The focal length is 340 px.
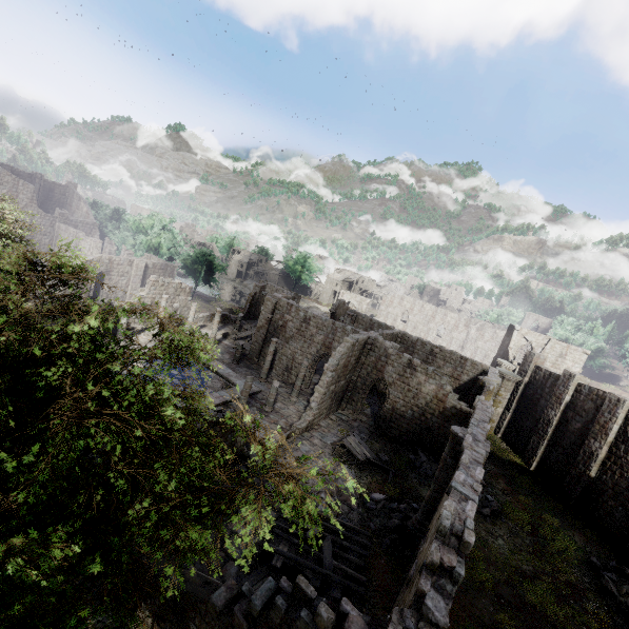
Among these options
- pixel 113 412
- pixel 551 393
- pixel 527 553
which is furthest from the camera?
pixel 551 393

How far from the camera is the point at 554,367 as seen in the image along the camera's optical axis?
36.4m

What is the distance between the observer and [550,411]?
27186 mm

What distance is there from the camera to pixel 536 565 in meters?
17.1

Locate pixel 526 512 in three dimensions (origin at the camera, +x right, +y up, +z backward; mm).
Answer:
(13398, -12581, -21344)

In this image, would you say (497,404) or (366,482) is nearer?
(366,482)

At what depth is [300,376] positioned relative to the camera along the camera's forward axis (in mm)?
27285

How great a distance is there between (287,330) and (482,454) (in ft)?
69.4

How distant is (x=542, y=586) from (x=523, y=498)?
7.33 metres

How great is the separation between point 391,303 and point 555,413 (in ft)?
170

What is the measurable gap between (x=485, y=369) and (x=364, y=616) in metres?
28.5

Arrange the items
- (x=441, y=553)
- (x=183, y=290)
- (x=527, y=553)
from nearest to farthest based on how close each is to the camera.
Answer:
1. (x=441, y=553)
2. (x=527, y=553)
3. (x=183, y=290)

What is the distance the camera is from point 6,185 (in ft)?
147

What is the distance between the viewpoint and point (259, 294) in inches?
1781

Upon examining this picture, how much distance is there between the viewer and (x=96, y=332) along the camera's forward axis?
22.1 ft

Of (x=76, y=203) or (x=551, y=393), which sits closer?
(x=551, y=393)

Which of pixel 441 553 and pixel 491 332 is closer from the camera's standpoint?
pixel 441 553

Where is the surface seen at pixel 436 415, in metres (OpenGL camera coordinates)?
(9.04, -7.54, -24.96)

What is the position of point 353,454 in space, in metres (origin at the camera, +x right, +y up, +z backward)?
(2.65, -9.57, -22.84)

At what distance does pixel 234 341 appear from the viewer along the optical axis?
36.2 m

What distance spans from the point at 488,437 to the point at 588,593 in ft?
51.4

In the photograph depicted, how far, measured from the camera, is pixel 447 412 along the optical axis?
24572 mm

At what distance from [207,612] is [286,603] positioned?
2896 mm
